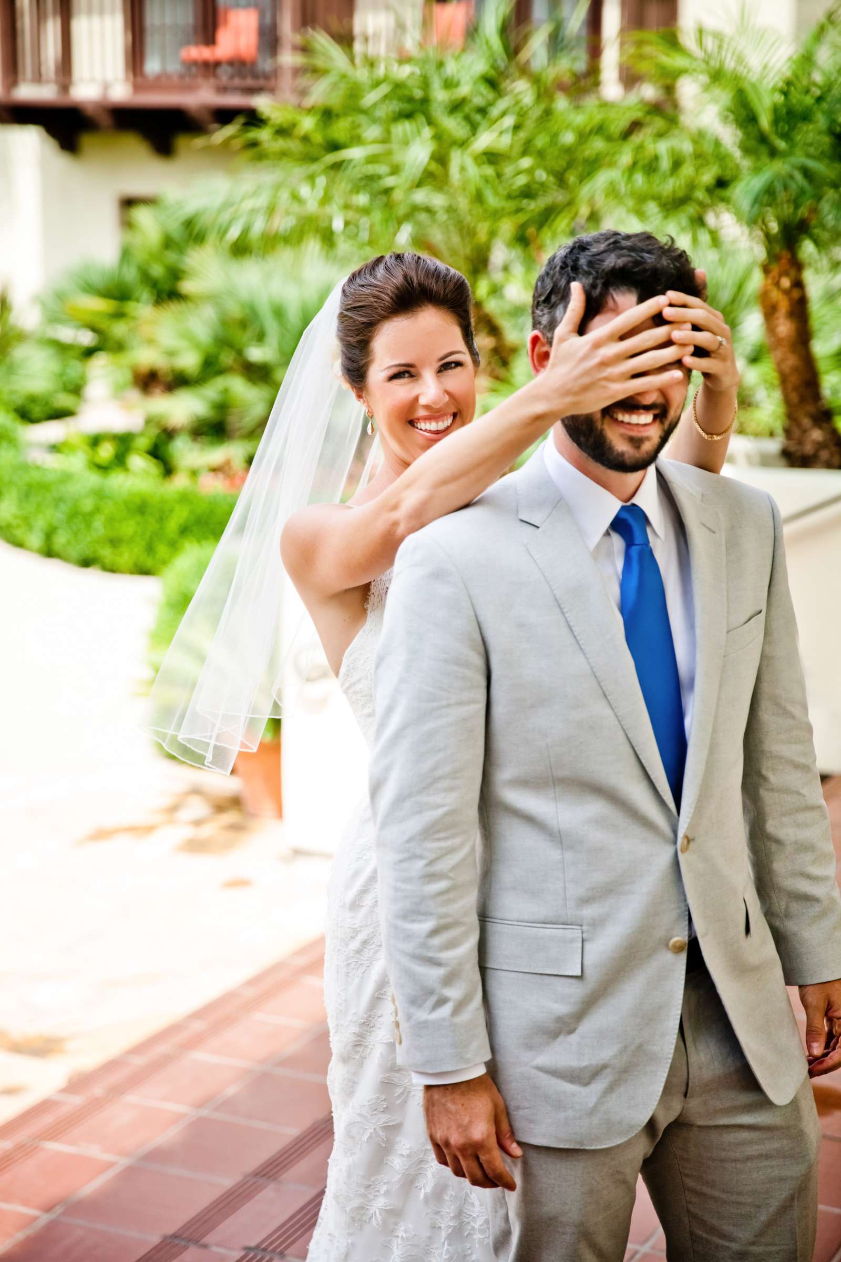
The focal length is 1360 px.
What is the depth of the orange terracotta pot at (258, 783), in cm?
630.1
